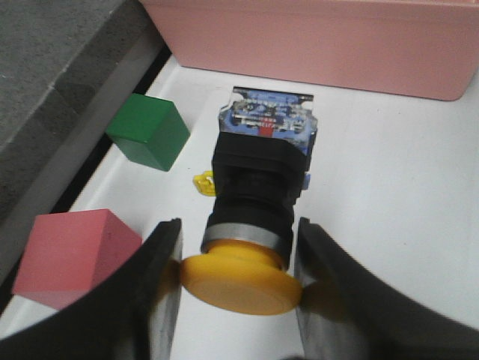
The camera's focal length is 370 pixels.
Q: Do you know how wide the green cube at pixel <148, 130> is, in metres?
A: 0.063 m
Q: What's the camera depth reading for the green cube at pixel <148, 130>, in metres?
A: 0.305 m
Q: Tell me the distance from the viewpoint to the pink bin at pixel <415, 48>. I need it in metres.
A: 0.280 m
